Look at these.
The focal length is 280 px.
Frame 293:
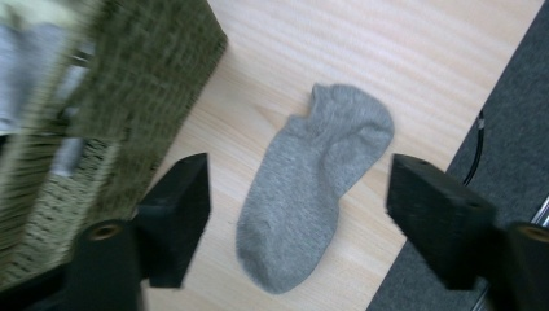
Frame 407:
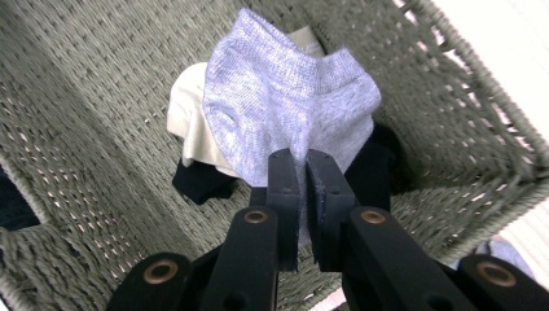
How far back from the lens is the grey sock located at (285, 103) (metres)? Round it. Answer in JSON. {"value_m": 0.10}
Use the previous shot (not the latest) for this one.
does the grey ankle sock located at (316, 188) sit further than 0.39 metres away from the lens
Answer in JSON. {"value": false}
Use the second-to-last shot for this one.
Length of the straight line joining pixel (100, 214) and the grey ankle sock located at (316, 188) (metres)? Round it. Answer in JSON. {"value_m": 0.14}
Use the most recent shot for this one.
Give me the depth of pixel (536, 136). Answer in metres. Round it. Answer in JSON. {"value_m": 0.13}
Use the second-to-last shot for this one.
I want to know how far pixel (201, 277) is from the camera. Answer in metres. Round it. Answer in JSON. {"value_m": 0.22}
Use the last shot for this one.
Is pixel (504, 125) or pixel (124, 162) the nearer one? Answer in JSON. {"value": "pixel (504, 125)"}
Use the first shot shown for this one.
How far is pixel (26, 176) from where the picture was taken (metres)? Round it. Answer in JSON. {"value_m": 0.10}
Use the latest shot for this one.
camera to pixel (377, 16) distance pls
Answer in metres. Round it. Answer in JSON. {"value_m": 0.17}
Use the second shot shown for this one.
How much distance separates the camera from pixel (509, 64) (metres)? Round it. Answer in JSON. {"value_m": 0.25}
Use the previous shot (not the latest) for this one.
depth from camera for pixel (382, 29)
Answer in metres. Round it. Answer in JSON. {"value_m": 0.20}
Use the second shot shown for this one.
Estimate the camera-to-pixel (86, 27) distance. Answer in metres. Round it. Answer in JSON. {"value_m": 0.26}
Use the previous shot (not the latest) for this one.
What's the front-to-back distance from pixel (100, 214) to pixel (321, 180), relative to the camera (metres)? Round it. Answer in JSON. {"value_m": 0.04}
